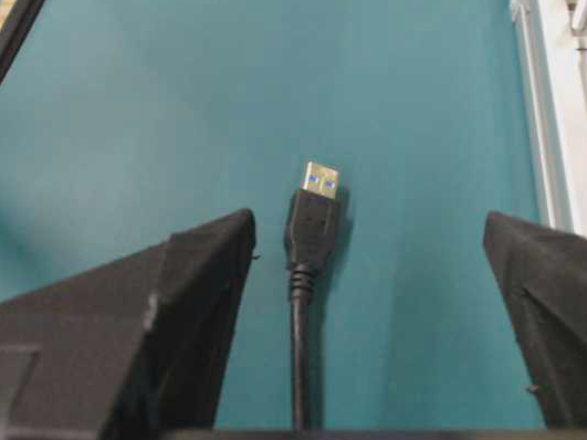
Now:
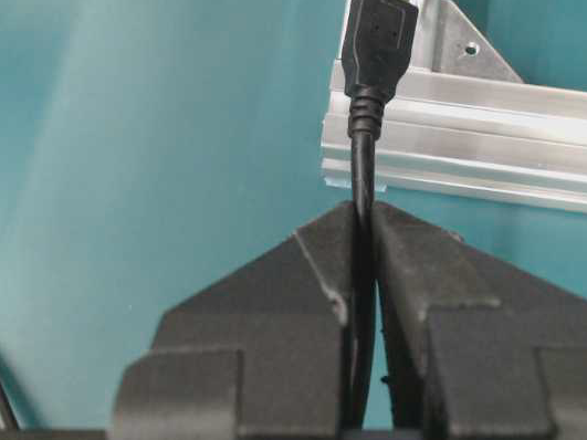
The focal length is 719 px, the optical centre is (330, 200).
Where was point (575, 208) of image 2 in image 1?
out of view
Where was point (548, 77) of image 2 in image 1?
out of view
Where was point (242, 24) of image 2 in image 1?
out of view
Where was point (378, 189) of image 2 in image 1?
out of view
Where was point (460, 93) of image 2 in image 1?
out of view
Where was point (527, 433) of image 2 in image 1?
on the gripper
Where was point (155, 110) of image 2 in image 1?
out of view
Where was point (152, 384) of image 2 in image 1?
on the gripper
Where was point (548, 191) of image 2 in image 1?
out of view
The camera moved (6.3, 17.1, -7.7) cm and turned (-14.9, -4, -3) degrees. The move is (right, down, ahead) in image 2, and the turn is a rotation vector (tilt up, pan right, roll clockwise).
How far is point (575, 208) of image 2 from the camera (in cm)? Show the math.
In image 1: out of view, so can't triangulate
Depth: about 23.6 cm
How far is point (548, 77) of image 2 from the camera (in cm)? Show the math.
In image 1: out of view, so can't triangulate
Depth: about 25.6 cm
